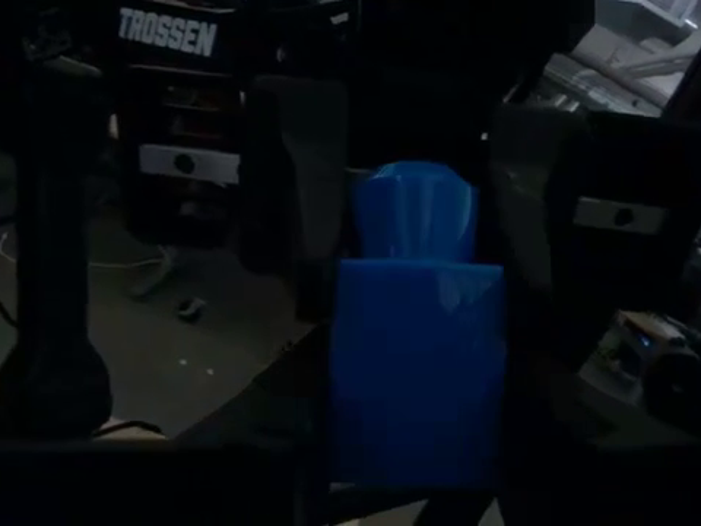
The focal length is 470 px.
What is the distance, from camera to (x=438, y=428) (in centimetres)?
7.8

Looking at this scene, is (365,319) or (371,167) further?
(371,167)

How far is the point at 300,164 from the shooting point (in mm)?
109

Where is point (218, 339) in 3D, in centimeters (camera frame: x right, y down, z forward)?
(-66.2, 38.6, 239.5)

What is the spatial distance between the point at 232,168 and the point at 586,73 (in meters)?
4.528

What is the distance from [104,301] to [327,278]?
2.502 metres

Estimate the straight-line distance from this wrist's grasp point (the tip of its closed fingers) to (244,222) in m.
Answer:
0.064

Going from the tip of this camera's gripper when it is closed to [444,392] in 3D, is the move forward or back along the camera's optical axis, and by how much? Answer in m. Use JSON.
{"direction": "back", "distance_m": 0.031}

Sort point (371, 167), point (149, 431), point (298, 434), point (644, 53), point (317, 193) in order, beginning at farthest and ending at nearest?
1. point (644, 53)
2. point (149, 431)
3. point (371, 167)
4. point (317, 193)
5. point (298, 434)

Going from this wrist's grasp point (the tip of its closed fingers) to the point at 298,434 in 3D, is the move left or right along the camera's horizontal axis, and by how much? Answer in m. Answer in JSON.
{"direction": "left", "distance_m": 0.021}

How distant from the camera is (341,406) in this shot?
7.8cm

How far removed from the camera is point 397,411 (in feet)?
0.256

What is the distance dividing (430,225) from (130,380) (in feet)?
6.652

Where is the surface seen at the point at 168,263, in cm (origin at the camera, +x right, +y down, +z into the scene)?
(-106.2, 0.5, 280.0)

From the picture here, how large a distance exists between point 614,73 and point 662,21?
64.8cm

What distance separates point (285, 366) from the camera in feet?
0.268

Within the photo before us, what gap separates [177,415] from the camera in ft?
5.888

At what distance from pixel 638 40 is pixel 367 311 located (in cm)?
440.1

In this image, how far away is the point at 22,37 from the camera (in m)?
0.333

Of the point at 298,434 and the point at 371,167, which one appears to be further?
the point at 371,167

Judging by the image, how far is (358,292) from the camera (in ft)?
0.262

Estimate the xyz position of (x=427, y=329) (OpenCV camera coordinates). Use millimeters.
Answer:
(13, 11, 79)

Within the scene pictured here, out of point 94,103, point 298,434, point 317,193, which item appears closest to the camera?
point 298,434

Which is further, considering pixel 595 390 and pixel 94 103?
pixel 94 103

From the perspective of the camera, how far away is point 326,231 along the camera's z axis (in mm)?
86

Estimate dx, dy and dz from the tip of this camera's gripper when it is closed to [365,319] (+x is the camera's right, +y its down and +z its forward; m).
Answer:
(-0.011, -0.011, -0.030)

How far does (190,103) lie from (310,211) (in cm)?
8.8
